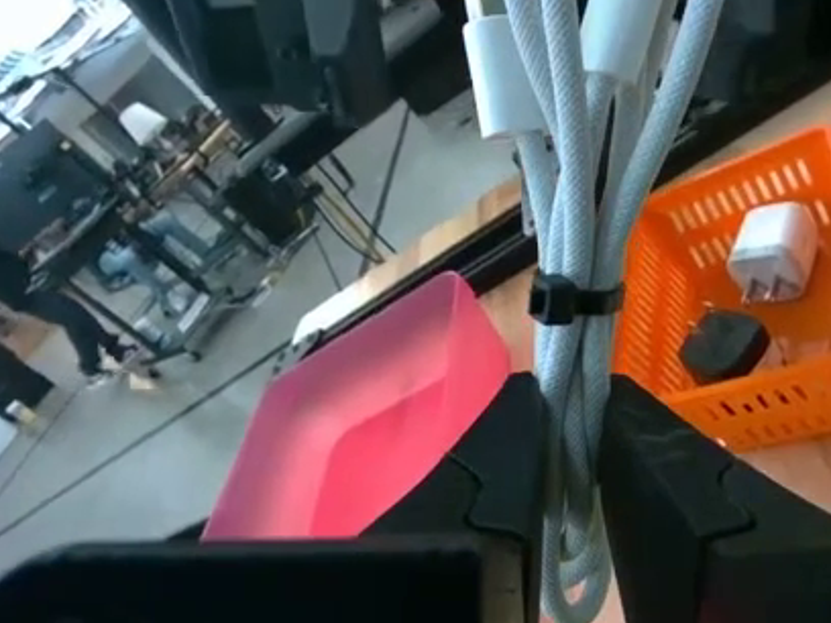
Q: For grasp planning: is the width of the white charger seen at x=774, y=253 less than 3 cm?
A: no
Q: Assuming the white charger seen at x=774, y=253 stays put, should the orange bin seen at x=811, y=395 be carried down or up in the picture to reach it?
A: up
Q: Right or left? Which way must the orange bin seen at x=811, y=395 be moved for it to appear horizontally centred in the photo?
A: left
